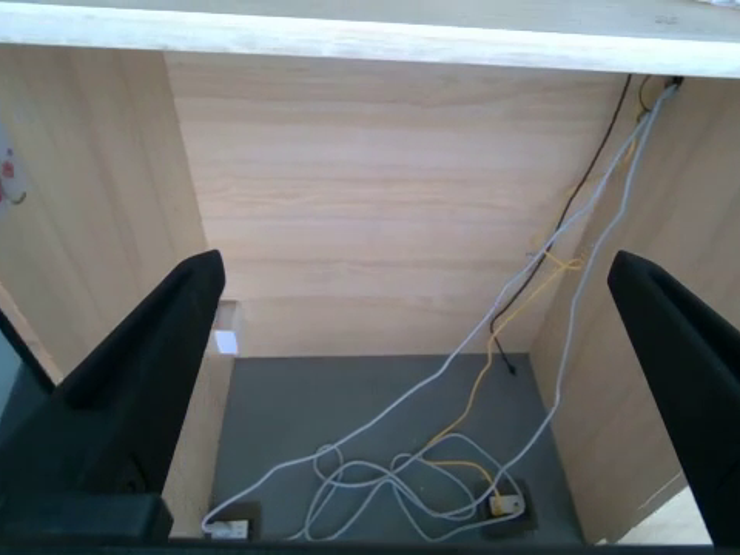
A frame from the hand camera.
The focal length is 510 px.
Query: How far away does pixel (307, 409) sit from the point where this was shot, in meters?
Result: About 1.176 m.
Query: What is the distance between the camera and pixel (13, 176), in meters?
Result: 0.425 m, roughly.
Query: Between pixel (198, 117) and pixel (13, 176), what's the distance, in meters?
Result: Around 0.435 m.
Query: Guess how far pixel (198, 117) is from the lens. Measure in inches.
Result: Roughly 32.5 in.
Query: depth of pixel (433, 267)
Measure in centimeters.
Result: Its depth is about 108.3 cm.
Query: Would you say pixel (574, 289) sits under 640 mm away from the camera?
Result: no
